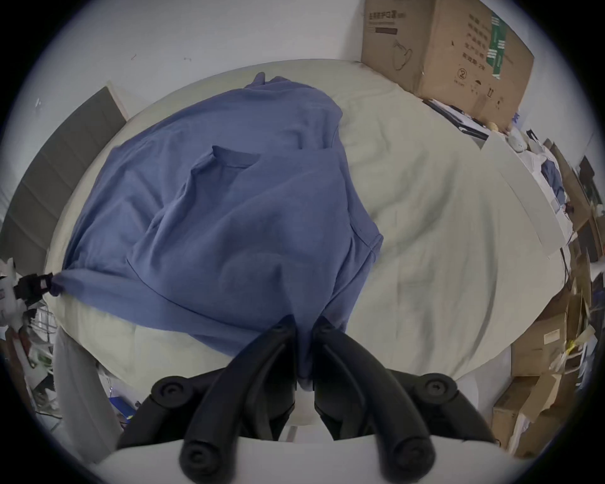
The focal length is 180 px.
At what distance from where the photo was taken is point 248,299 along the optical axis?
4.78 inches

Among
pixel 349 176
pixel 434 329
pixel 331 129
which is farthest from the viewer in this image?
pixel 331 129

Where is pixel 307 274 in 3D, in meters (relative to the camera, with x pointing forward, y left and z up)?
(0.122, -0.004, -0.022)

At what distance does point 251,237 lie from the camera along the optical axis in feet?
0.450

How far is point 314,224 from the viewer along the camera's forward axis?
13.3 centimetres

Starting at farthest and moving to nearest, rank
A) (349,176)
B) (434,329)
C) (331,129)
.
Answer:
(331,129) > (349,176) > (434,329)

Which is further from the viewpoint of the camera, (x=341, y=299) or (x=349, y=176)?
(x=349, y=176)

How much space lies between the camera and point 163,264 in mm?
130

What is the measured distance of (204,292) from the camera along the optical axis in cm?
12.2

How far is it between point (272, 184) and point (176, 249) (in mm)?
106

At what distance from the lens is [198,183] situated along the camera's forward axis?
16.6cm

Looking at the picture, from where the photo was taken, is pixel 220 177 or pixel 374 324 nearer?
pixel 374 324

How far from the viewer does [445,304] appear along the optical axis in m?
0.113

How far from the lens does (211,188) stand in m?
0.165

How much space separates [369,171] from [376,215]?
0.190 ft

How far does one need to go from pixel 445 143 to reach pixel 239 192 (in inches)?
13.13

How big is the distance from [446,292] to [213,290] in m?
0.190

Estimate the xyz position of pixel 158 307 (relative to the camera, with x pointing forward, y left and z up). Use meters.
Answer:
(0.118, 0.125, -0.057)

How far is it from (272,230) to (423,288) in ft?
0.427

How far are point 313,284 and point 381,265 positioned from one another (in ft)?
0.187

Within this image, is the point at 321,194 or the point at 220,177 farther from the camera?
the point at 220,177

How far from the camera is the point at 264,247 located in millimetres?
135

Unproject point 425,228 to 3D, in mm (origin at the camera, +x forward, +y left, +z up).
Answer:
(143, -116, 13)
